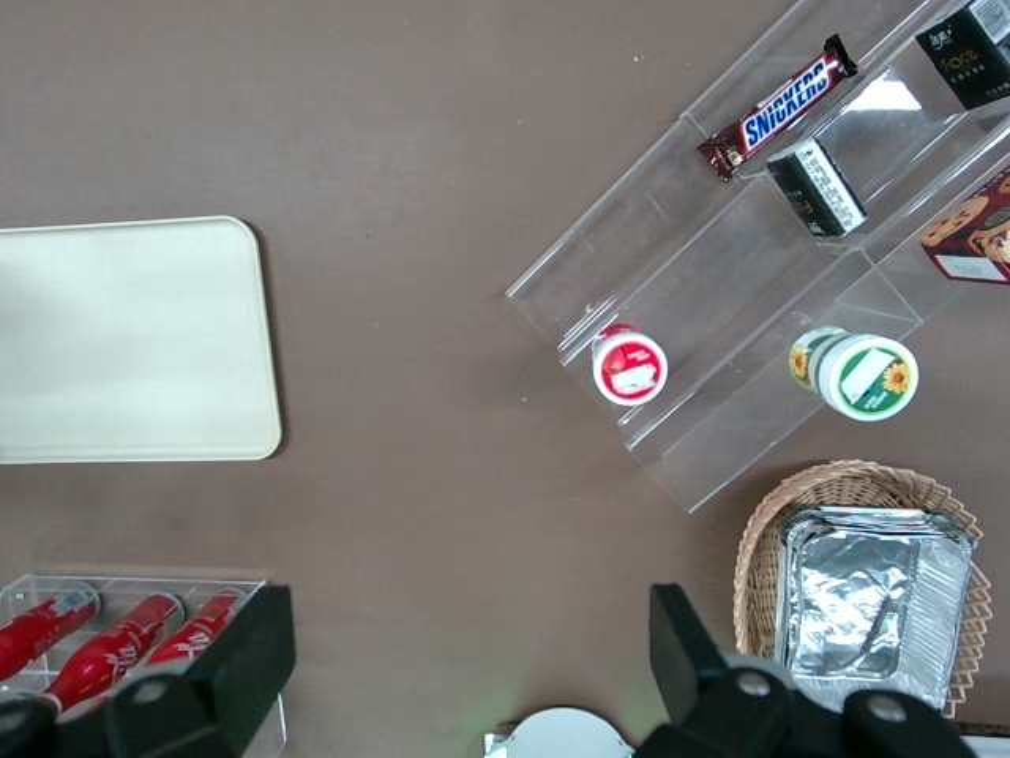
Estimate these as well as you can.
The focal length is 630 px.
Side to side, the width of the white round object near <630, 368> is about 2 inches.
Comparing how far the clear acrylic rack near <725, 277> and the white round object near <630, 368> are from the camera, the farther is the clear acrylic rack.
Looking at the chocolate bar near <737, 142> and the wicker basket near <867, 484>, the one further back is the wicker basket.
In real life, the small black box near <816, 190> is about 3 inches long.
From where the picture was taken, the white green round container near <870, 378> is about 14 inches away.
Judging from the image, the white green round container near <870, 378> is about 3 inches long.
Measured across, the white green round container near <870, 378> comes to 2 inches.
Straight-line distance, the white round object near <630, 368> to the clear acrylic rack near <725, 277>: 8 inches.
